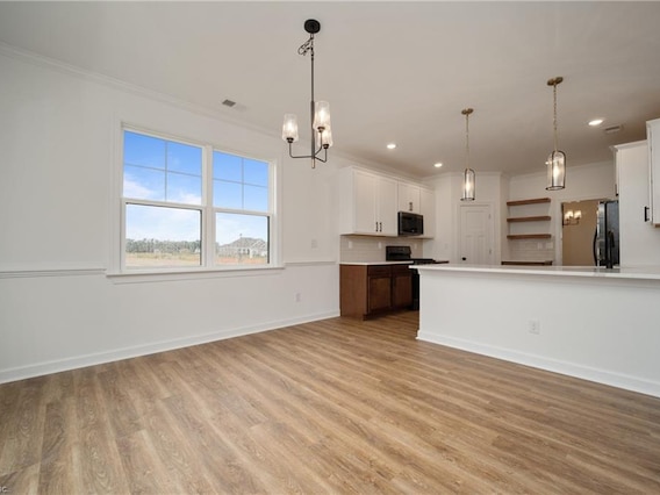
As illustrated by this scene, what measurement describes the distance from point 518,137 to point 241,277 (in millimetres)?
4515

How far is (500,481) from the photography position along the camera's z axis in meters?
1.38

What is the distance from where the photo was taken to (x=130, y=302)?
10.4 ft

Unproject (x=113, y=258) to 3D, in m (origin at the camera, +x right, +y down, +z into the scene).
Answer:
(-2.16, 0.11, 3.07)

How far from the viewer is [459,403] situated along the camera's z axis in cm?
210

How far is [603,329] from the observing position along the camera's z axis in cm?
242

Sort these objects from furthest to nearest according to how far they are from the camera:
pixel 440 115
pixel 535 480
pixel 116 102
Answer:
pixel 440 115
pixel 116 102
pixel 535 480

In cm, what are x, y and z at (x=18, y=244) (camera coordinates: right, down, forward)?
(-266, -3, 265)

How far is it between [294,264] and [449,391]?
2.79 m

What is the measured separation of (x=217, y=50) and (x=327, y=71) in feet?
3.16

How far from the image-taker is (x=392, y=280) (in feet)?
16.7

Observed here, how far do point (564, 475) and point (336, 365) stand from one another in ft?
5.86

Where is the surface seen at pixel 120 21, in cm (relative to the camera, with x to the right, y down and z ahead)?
(-156, -169, 229)

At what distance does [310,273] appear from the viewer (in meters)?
4.73

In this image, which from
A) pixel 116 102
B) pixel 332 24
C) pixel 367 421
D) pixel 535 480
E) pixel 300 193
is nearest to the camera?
pixel 535 480

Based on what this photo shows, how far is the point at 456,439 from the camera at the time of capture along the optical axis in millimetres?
1700

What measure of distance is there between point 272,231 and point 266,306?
1061mm

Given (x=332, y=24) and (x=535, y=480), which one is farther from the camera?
(x=332, y=24)

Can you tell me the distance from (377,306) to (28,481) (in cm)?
399

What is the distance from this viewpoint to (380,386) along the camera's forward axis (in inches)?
94.0

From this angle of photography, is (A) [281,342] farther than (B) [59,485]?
Yes

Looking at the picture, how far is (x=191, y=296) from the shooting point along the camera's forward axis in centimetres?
356
